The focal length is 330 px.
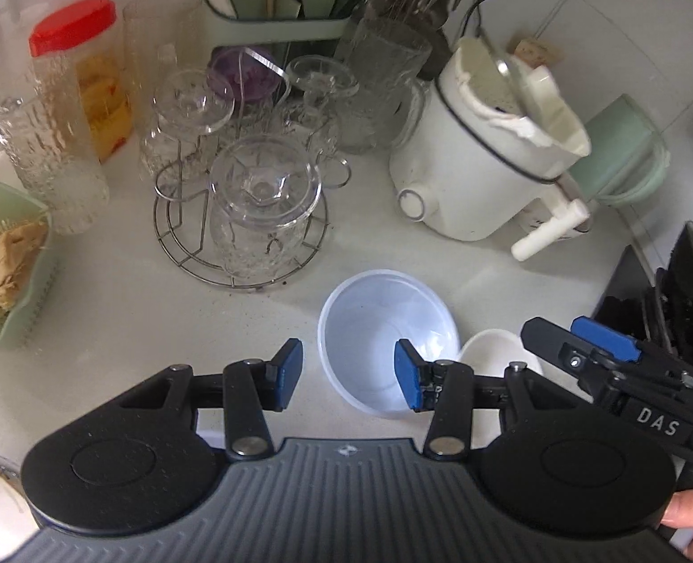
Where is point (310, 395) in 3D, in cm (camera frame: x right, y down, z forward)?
(-3.0, 9.3, 26.0)

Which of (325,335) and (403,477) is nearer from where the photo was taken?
(403,477)

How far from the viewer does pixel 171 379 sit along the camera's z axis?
0.275 ft

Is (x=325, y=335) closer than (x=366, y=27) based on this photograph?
Yes

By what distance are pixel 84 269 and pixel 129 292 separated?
5.5 centimetres

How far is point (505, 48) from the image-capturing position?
1.971 feet

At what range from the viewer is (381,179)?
382mm

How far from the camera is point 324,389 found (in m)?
0.27

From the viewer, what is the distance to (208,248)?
27.9 centimetres

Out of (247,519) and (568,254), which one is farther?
(568,254)

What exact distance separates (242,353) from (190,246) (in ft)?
0.35

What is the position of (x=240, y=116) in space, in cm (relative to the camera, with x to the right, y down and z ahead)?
(-7.4, -11.4, 20.4)

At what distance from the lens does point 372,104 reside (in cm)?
32.1

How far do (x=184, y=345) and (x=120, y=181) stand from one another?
18.5 cm

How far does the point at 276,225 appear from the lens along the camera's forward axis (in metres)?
0.17

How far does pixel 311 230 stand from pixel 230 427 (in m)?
0.27

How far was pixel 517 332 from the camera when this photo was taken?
1.167ft

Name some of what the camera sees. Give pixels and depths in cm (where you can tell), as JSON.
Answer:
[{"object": "smaller white dish", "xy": [493, 350], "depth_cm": 29.8}, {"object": "dark stove", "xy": [663, 301]}, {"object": "translucent white plastic bowl", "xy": [386, 328], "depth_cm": 30.7}]
